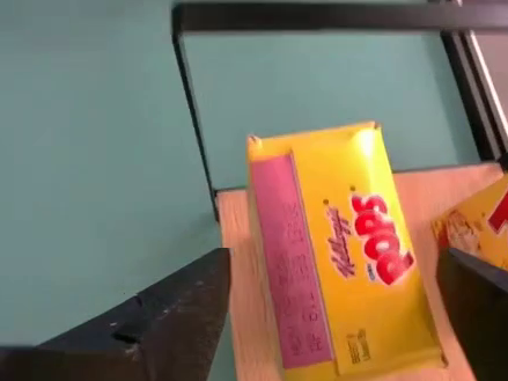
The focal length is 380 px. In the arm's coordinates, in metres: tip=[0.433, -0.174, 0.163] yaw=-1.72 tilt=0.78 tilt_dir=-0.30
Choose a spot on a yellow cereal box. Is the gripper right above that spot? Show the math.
Yellow cereal box: pixel (345, 285)
Where the gripper would land: (343, 268)
Gap right in the picture: about -0.002 m
Gap up in the picture: about -0.007 m
Picture right, in the arm's axes = (cos(yaw), sin(yaw)) = (cos(-1.72), sin(-1.72)) = (-0.149, -0.989)
Picture up, in the arm's axes = (-sin(yaw), cos(yaw)) = (0.989, -0.149)
Move = gap right * picture right + gap up * picture up = -0.002 * (-0.149, -0.989) + (-0.007) * (0.989, -0.149) = (-0.007, 0.003) m
Goal = tip + move = (0.433, -0.174) + (-0.007, 0.003) = (0.426, -0.171) m
Length of the move = sqrt((-0.007)^2 + 0.003^2) = 0.008 m
Lined up (within 0.02 m)? 0.008 < 0.02, so yes
